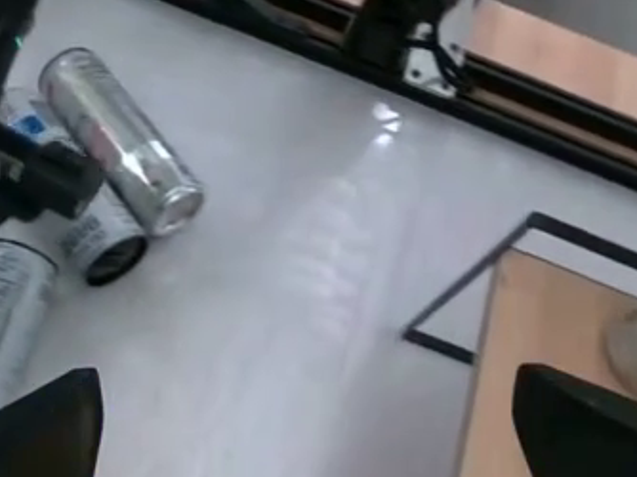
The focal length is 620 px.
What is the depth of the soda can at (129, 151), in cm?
48.8
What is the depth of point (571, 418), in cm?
9.0
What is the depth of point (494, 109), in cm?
59.9
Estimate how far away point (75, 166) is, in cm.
30.0
